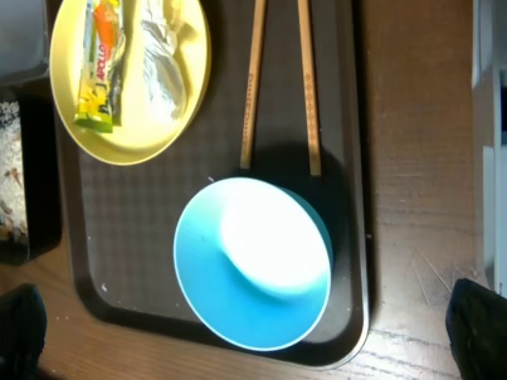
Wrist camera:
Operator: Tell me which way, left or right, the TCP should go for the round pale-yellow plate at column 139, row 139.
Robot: Left.
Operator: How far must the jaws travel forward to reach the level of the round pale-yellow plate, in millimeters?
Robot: 279 mm.
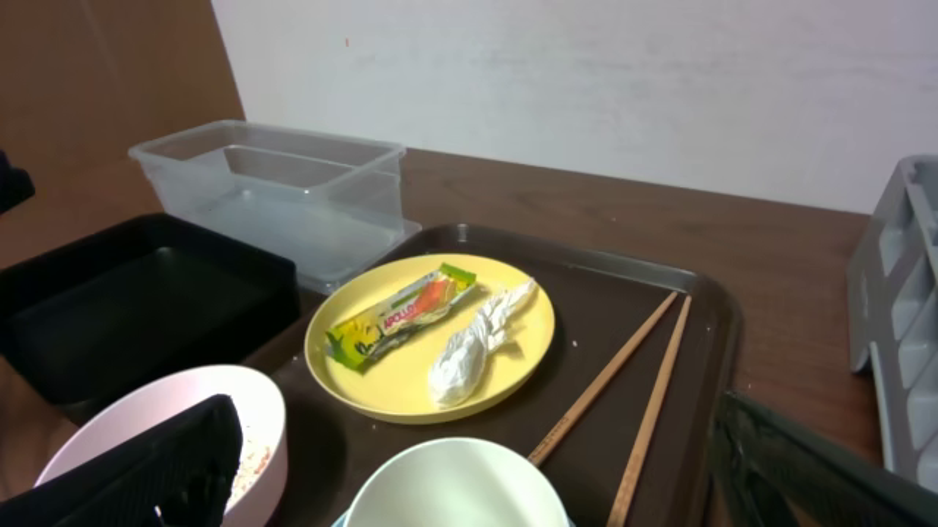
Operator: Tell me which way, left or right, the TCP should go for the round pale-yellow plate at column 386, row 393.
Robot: Left.
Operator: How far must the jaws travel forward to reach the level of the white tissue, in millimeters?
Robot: 173 mm.
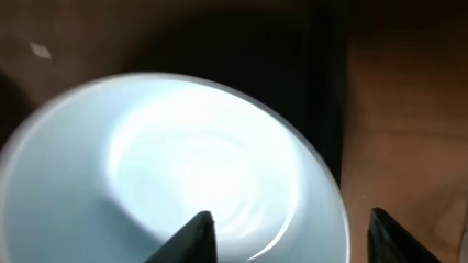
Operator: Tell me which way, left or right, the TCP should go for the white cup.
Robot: Left.
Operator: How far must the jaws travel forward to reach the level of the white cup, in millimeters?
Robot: 59 mm.
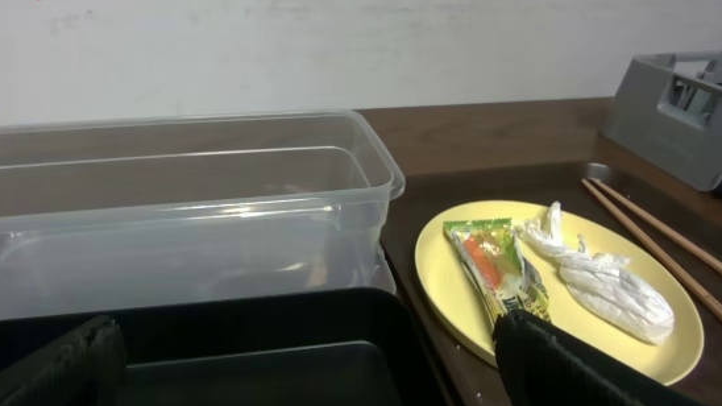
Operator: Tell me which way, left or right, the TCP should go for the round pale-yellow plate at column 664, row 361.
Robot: Right.
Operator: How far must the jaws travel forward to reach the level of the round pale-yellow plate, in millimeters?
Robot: 117 mm.
